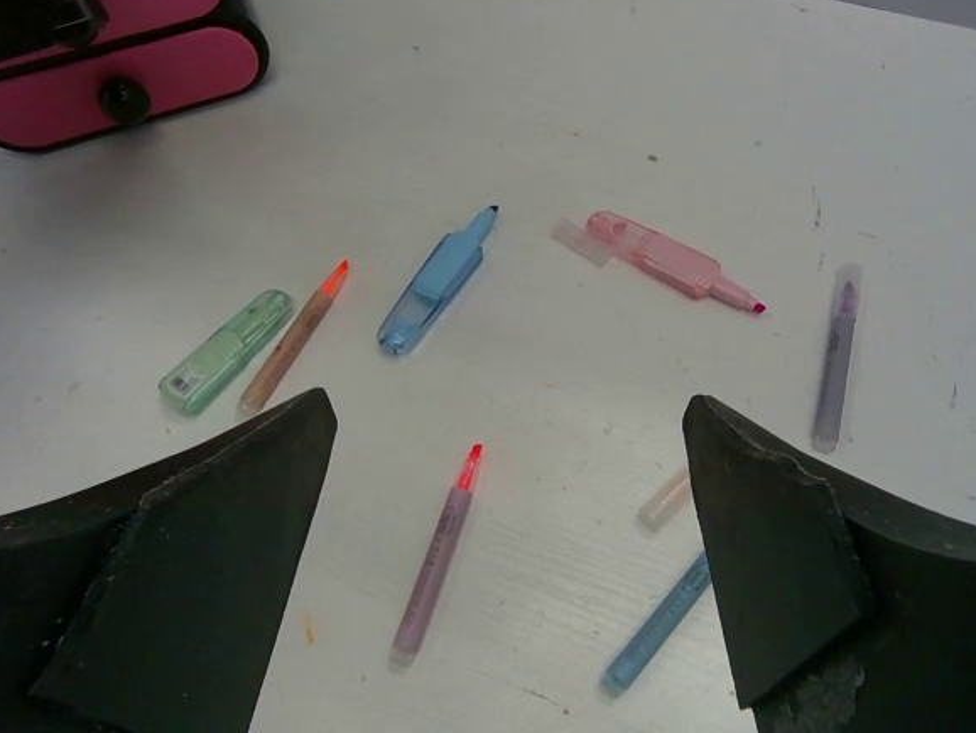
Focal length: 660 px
### How far from the camera would you say the pink highlighter is (cm)? Reply in plain English.
Roughly 38.4 cm.

### How far from the camera would you say the blue pen at [456, 255] is (cm)? Reply in plain English.
Roughly 39.0 cm.

### How far from the camera would you say the orange pen at [281, 360] is (cm)? Reply in plain English.
Roughly 36.6 cm.

### How far from the camera would you say the purple pen at [450, 529] is (cm)? Reply in plain English.
Roughly 31.7 cm.

### Q: lateral offset of the pink highlighter from the end effector's fingertips. Use cm. Reply in plain English.
9.7 cm to the right, approximately.

### In order to align with the blue pen at [456, 255], should the arm translate left or right? Reply in plain English.
For the blue pen at [456, 255], it's left.

### Quick one: lateral offset from the jaws to the purple pen at [450, 529] (cm)? Reply in plain English.
Probably 3.4 cm to the left.

